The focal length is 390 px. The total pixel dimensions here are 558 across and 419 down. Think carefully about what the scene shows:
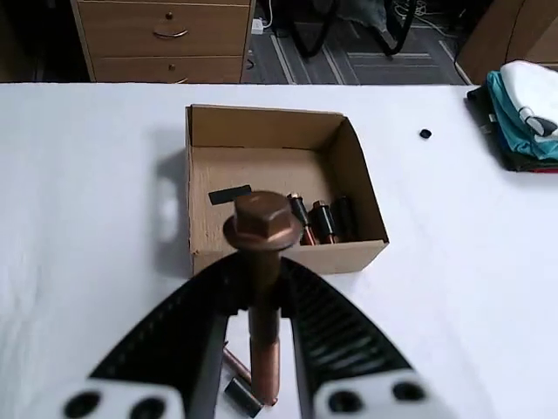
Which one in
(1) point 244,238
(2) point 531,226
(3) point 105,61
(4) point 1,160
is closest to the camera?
(1) point 244,238

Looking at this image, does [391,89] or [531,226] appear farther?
[391,89]

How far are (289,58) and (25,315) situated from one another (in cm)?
172.5

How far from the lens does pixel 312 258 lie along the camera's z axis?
0.396 metres

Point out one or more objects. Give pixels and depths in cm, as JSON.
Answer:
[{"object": "copper bolt", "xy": [262, 231], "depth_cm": 11.1}]

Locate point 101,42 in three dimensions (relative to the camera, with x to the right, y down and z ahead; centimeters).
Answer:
(-57.0, -53.4, 126.8)

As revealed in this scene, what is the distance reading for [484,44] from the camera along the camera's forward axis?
78.34 inches

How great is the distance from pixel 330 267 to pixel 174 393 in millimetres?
353

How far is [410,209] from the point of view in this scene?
1.694ft

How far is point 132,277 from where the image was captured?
0.397m

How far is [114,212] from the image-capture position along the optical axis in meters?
0.439

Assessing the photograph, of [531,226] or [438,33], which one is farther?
[438,33]

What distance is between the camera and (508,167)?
1.981ft

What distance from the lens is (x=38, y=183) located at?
0.445 m

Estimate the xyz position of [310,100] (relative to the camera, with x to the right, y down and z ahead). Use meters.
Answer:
(0.049, -0.169, 0.617)

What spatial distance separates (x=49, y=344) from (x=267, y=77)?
1.572 meters

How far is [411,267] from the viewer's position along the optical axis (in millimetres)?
462

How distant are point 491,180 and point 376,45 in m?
1.714
